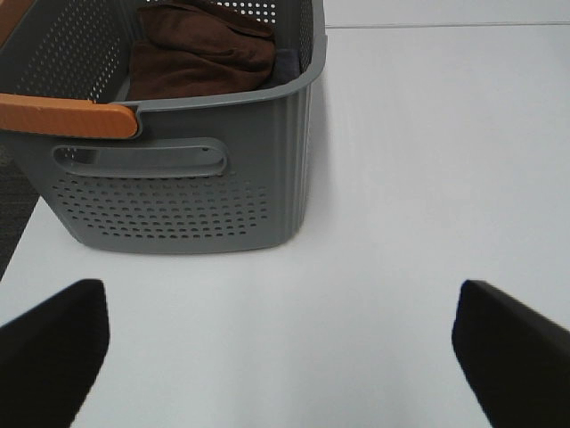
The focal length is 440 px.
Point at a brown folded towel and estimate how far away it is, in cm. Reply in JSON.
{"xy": [200, 53], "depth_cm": 51.1}
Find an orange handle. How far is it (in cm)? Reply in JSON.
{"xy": [67, 117], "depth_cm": 25.9}
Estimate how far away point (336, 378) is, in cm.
33.9
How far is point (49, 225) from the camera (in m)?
0.44
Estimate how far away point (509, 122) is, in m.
0.51
